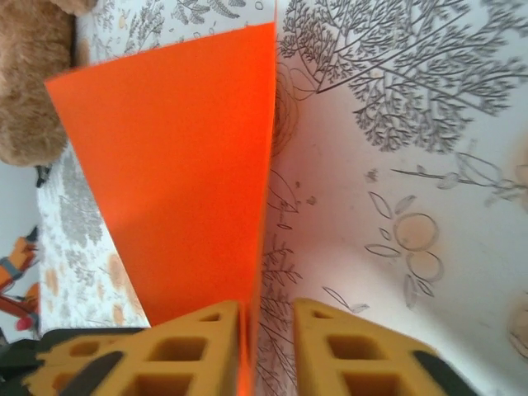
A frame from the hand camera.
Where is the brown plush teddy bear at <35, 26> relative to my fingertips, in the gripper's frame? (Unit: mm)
208 millimetres left, 81 millimetres up and 261 millimetres forward
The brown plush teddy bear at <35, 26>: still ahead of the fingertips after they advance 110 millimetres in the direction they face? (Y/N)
Y
